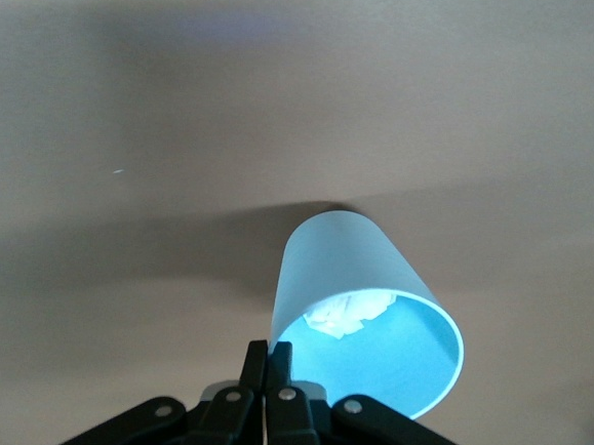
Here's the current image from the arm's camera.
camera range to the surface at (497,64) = 18.4 cm.
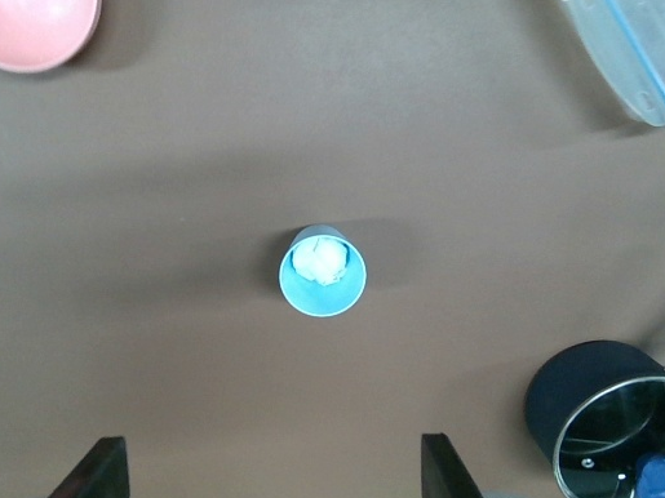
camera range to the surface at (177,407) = 56.8 cm.
